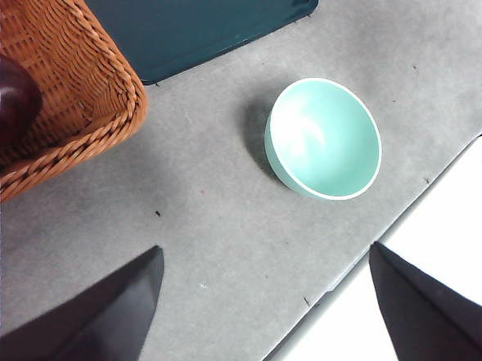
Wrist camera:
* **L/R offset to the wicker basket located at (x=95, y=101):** left by 13.9 centimetres
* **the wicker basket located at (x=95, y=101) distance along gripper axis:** 19.3 centimetres
